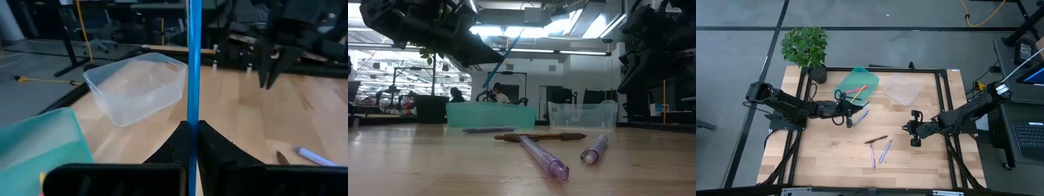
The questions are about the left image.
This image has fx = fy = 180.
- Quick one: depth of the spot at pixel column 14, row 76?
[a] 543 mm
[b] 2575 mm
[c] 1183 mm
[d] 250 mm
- b
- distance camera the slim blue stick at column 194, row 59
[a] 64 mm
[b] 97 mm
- b
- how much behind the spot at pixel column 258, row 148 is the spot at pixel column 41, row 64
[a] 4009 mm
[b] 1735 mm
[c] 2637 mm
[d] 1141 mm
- c
